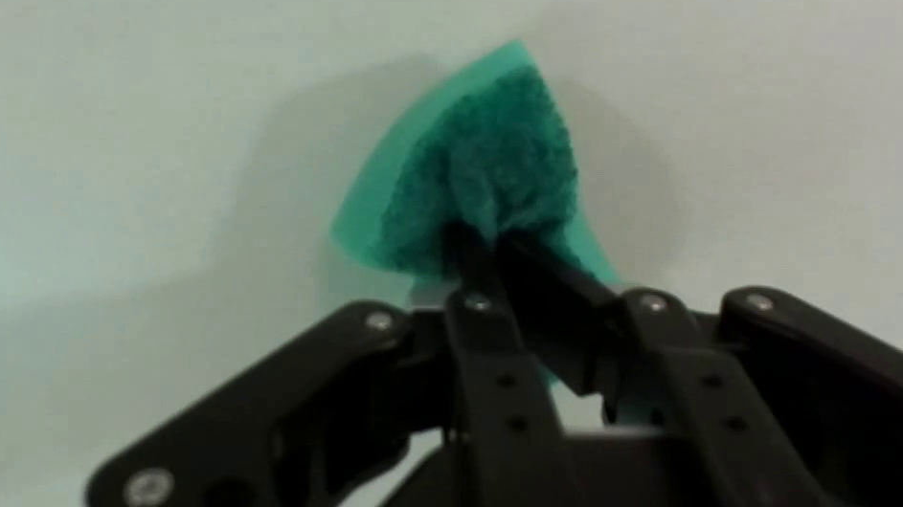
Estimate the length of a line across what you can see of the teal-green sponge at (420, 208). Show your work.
Real size ≈ 6.2 cm
Endpoints: (332, 238), (575, 158)
Size in the image = √((575 − 332)² + (238 − 158)²) = 256 px
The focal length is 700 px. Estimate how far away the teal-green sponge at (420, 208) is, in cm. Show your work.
Distance = focal length × real size ÷ size in the image = 700 × 6.2 ÷ 256 = 17.0 cm
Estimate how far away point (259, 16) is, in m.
0.163
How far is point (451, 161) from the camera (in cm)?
16.5
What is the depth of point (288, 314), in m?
0.184
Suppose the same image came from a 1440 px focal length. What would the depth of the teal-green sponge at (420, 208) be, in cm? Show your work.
Distance = focal length × real size ÷ size in the image = 1440 × 6.2 ÷ 256 = 34.9 cm
